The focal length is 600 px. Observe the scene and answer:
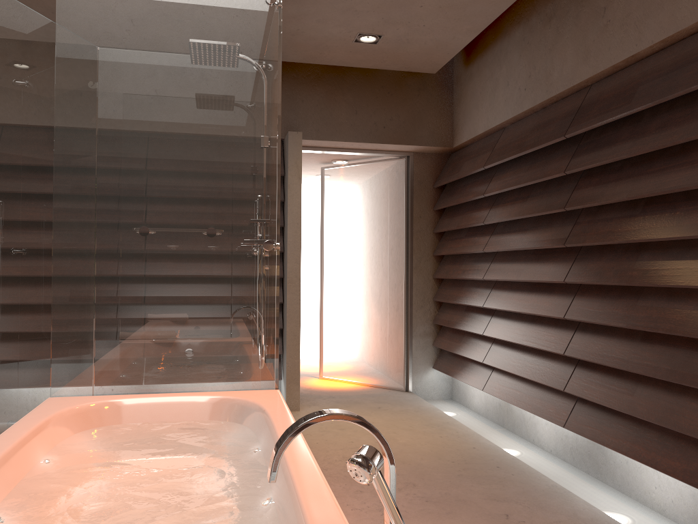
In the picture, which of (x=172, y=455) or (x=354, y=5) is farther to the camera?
(x=354, y=5)

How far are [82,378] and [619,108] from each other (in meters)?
2.60

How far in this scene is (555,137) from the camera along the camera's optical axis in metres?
3.25

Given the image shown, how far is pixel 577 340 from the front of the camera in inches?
122

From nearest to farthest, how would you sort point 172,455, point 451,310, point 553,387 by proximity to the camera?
point 172,455
point 553,387
point 451,310

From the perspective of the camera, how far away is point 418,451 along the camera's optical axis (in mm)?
3378

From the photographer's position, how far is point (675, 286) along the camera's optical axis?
2.39m

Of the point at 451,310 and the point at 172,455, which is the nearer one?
the point at 172,455

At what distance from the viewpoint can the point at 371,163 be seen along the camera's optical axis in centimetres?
531

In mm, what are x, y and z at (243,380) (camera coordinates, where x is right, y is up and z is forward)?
(-446, -497, 2543)

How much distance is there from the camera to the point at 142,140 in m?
2.47

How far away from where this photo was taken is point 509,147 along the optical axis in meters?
3.85

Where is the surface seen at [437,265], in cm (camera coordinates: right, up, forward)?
(74, -3, 509)

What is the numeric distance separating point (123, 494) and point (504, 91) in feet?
11.1

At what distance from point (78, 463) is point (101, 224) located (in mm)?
990

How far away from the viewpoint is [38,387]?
284 centimetres

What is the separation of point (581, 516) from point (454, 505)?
0.52m

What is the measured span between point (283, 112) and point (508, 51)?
5.52 ft

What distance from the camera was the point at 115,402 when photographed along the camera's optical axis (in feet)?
7.63

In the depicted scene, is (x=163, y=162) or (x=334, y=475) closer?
(x=163, y=162)

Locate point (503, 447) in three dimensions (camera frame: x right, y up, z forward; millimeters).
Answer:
(948, -1136, 3712)

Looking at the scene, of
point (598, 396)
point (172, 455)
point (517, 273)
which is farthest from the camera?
point (517, 273)

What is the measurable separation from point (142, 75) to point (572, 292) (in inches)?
92.3
